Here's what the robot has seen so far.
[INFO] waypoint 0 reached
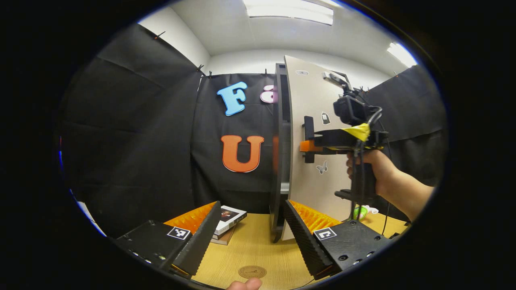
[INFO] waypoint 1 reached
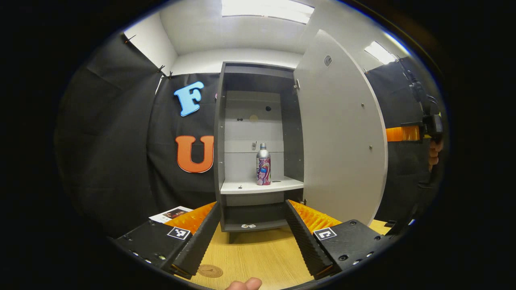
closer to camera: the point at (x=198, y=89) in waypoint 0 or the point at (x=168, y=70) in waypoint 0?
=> point at (x=168, y=70) in waypoint 0
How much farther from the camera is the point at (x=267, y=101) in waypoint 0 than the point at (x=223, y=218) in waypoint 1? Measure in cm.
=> 55.9
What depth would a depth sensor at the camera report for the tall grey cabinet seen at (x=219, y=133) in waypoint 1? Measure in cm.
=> 46.6
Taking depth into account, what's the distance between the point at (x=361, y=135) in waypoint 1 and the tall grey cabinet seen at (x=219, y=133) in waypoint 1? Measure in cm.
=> 45.7
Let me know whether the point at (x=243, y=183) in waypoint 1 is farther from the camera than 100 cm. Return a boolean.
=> False
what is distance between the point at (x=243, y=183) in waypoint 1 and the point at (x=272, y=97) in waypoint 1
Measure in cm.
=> 61.1
